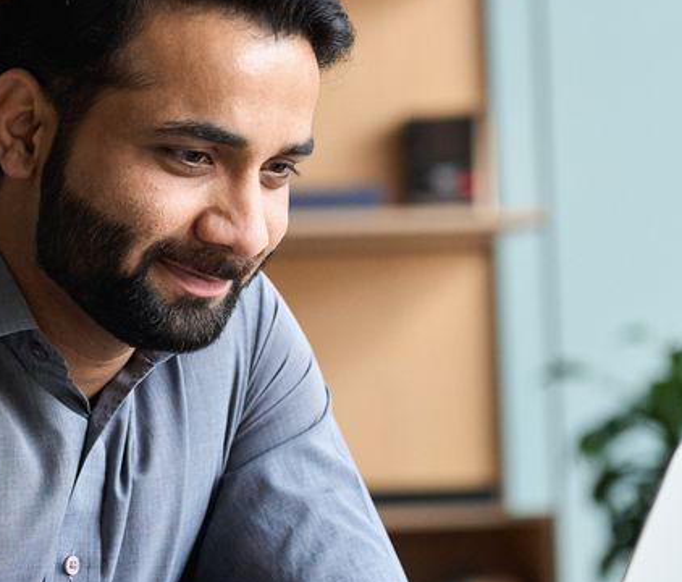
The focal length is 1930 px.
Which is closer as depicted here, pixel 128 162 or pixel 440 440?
pixel 128 162

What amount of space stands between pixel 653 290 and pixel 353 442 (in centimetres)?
72

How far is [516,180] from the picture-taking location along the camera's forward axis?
4116 millimetres

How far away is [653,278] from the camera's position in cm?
410

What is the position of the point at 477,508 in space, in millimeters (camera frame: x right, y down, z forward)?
(276, 440, 3906)

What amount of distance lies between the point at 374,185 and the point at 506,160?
37 centimetres

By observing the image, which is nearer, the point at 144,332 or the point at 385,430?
the point at 144,332

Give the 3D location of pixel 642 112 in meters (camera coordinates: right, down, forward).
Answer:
(0.64, -0.38, 4.12)

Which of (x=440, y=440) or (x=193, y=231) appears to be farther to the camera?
(x=440, y=440)

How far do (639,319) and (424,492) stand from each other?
1.93ft

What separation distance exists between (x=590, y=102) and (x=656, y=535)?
3160 mm

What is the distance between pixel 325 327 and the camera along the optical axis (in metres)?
3.99

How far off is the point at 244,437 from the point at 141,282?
24cm

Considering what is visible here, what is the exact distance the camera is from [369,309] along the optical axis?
13.1 ft

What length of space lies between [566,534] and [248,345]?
2.43m

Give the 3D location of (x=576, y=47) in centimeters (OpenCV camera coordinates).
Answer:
(50, -51, 413)

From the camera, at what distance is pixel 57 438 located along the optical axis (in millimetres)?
1513

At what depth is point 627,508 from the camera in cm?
293

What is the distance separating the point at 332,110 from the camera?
3985mm

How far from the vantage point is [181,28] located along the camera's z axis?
151 centimetres

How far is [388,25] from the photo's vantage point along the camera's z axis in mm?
4025
